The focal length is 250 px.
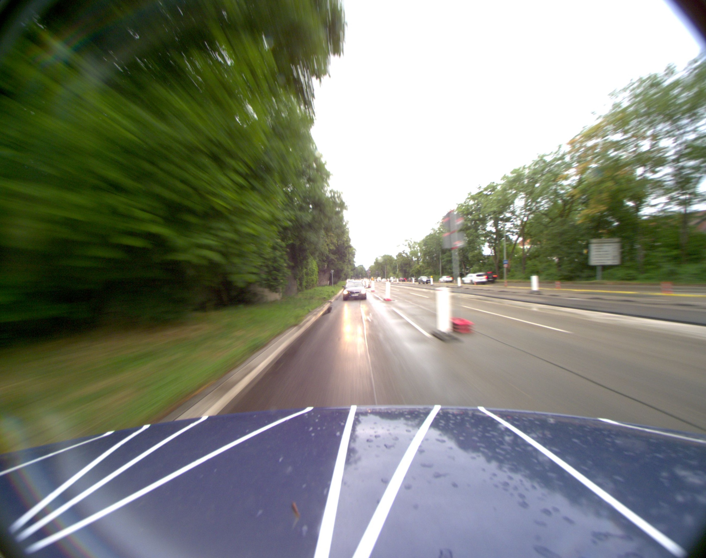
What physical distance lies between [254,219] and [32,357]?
4.55 meters

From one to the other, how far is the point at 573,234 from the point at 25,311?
37130 millimetres

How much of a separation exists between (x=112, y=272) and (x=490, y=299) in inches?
717

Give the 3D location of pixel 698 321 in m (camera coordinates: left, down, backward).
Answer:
(-10.38, 1.19, -7.47)

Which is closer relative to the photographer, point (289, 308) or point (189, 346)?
point (189, 346)

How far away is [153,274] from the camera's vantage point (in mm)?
4900

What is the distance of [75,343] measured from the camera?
16.5 feet

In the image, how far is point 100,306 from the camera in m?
4.99

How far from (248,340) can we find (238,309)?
726 centimetres

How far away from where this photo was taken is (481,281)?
35.6 meters

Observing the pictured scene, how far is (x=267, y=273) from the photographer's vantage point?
11.7m

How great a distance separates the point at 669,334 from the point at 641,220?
30.9 m

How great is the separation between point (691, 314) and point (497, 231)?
37631 millimetres

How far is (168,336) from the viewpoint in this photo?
564 centimetres

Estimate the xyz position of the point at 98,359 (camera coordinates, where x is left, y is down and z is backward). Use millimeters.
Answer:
(4382, 1328, -4249)

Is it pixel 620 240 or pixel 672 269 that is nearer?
pixel 672 269

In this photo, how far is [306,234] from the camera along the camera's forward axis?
550 inches

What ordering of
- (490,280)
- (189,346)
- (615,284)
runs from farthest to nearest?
(490,280), (615,284), (189,346)

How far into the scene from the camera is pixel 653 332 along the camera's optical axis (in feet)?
21.9

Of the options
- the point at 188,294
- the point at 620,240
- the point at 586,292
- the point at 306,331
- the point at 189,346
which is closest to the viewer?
the point at 189,346

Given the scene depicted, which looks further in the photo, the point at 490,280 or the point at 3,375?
the point at 490,280

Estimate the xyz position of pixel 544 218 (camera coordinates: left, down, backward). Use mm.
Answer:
(-26717, -8887, -34819)

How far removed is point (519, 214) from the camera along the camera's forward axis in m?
35.5
